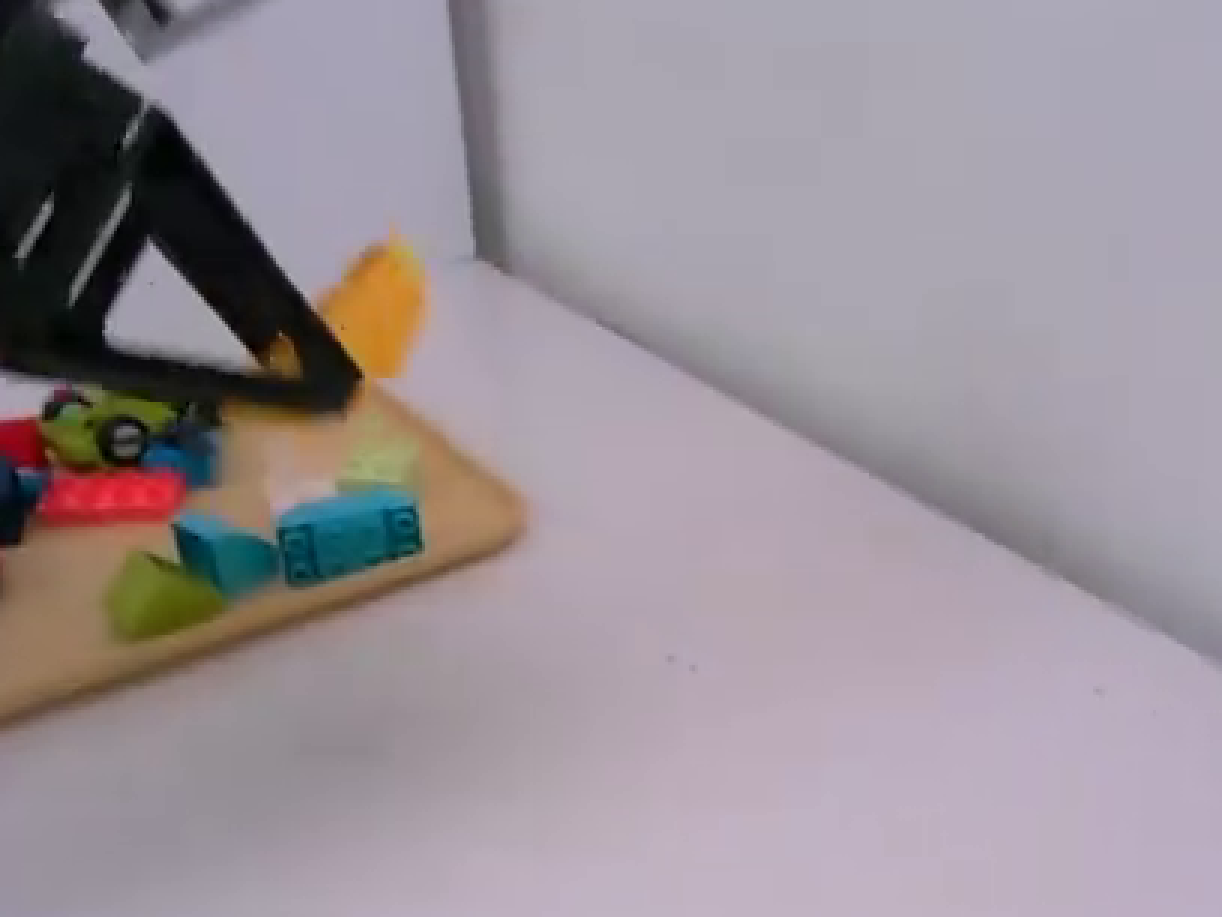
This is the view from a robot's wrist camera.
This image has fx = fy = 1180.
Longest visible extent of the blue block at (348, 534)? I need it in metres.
0.061 m
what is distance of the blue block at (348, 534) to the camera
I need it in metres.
0.519 m
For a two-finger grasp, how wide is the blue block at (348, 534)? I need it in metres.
0.034 m
